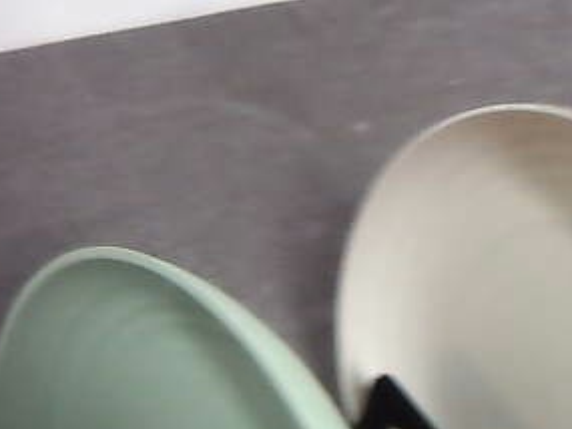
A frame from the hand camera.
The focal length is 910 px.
**Question:** From where this photo was taken, how far away is the spot at (430, 199)?
[a] 68 cm
[b] 34 cm
**Answer:** [b]

**Question:** Camera-to-spot at (251, 89) range?
[a] 59 cm
[b] 101 cm
**Answer:** [a]

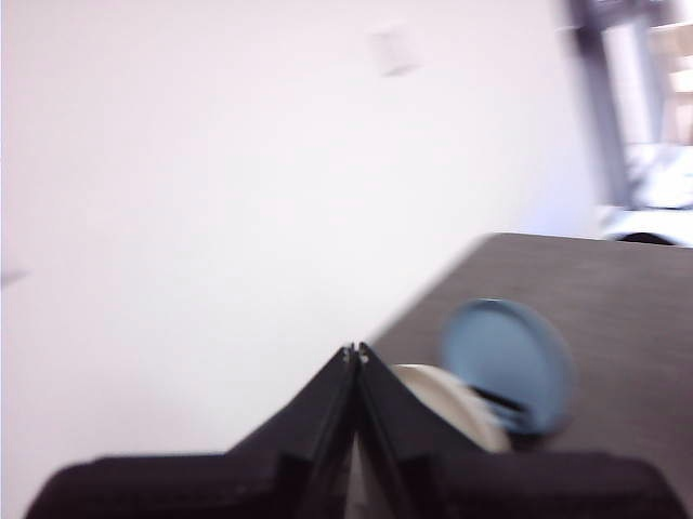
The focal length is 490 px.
**Question:** From where this photo was taken, how far away is the blue plate at (509, 362)?
[a] 122 cm
[b] 72 cm
[c] 43 cm
**Answer:** [b]

**Question:** Camera-to-spot at (463, 397) range?
[a] 27 cm
[b] 58 cm
[c] 12 cm
**Answer:** [b]

